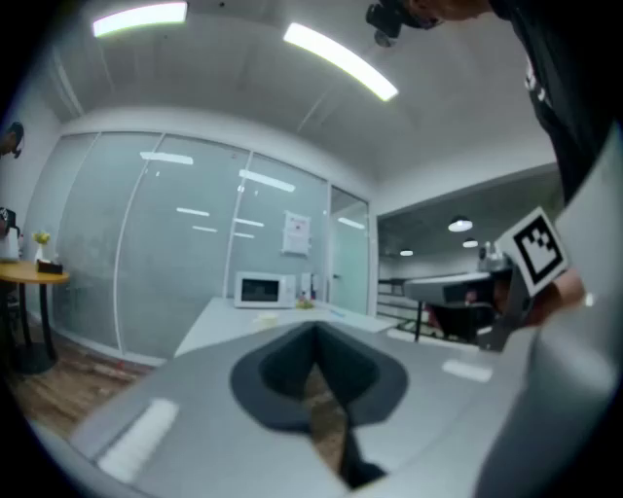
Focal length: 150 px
Question: What distance is the point at (324, 178) from the camera at?
[A] 1.90 m
[B] 4.35 m
[C] 2.87 m
[D] 6.57 m
Answer: [A] 1.90 m

Question: Range to the point at (310, 177)?
[A] 1.21 m
[B] 1.80 m
[C] 0.81 m
Answer: [B] 1.80 m

Question: Tell me how far into the scene the point at (359, 274) sits, measured from the camera.
[A] 2.27 m
[B] 0.58 m
[C] 1.15 m
Answer: [A] 2.27 m

